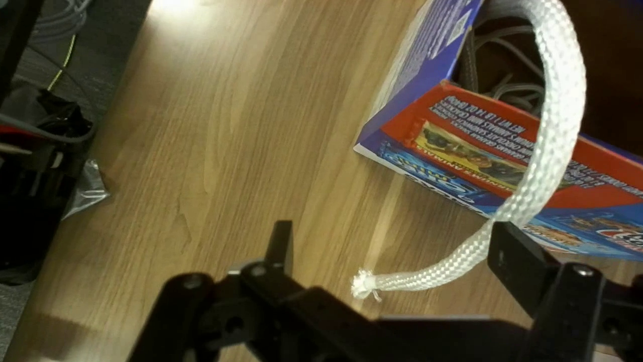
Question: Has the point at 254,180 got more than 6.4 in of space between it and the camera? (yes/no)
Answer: yes

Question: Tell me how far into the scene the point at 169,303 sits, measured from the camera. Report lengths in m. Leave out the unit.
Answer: 0.098

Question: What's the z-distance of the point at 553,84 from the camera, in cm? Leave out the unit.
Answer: 14.4

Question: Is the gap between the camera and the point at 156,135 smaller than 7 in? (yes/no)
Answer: no

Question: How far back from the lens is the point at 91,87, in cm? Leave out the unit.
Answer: 104.7

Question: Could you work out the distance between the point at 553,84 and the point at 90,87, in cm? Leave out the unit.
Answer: 119.7

